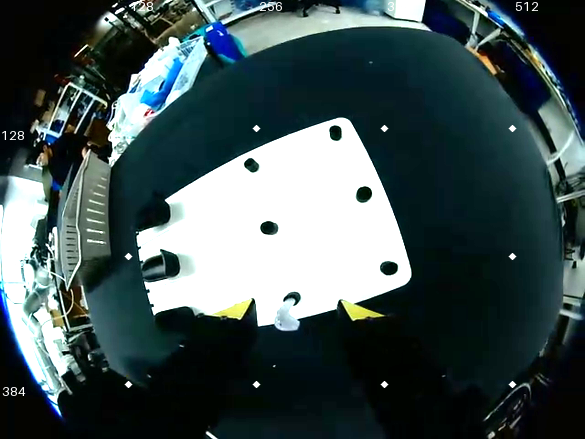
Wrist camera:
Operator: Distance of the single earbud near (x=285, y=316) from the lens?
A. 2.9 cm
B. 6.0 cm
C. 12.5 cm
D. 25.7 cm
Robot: C
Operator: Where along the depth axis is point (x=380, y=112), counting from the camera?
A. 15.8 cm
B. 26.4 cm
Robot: A
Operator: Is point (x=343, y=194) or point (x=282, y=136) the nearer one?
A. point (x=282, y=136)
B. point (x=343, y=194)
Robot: B
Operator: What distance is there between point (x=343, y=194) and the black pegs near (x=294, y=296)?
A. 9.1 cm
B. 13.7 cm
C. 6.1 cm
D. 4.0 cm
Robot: A
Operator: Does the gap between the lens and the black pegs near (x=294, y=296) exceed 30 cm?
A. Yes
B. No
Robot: B
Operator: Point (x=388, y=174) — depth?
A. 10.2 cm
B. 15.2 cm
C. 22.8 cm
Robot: B
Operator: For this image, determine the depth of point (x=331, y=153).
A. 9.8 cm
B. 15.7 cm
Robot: B
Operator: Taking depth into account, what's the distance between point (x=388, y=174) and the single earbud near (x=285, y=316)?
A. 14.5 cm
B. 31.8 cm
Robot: A
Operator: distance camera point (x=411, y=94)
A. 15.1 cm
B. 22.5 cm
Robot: A
